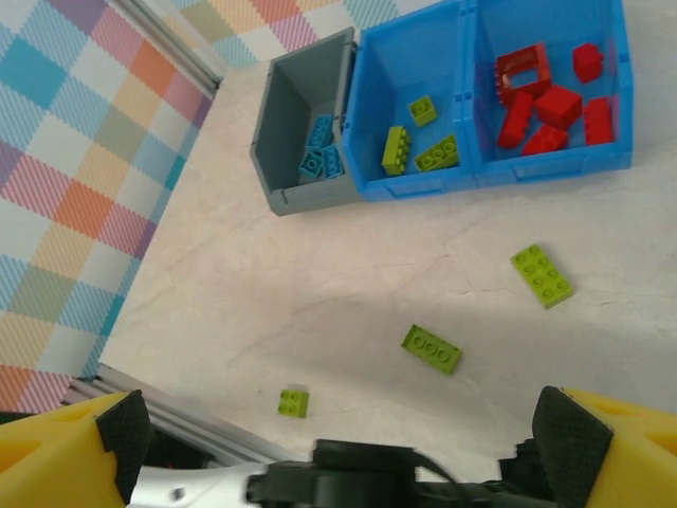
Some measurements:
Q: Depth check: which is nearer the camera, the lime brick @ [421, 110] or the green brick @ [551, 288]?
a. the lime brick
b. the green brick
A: b
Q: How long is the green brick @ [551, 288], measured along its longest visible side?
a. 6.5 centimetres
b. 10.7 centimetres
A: a
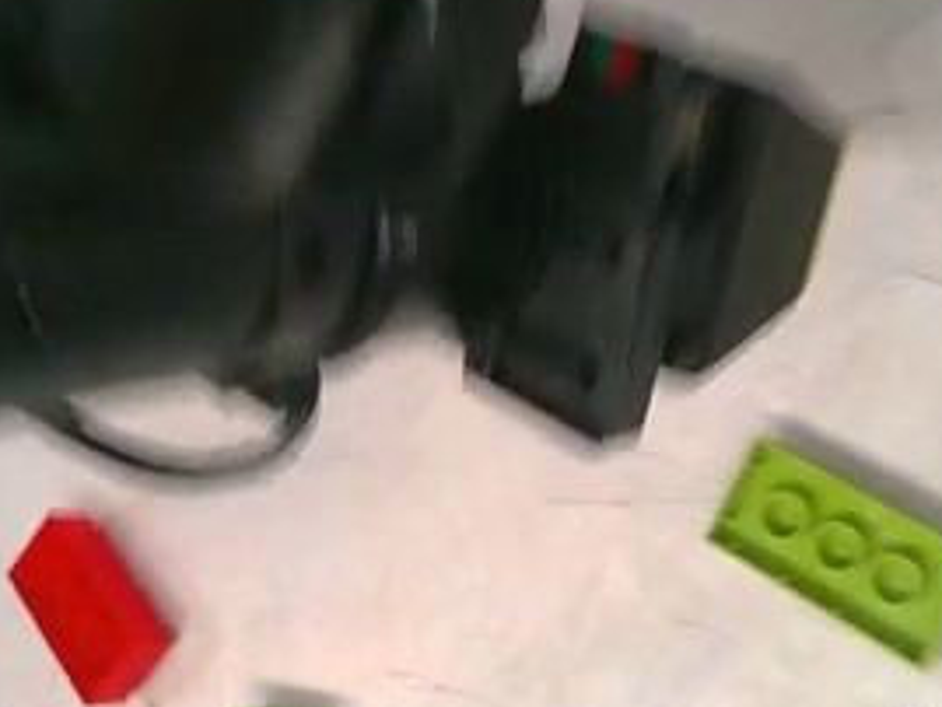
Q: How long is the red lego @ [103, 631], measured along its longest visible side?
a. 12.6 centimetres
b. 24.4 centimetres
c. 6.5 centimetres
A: c
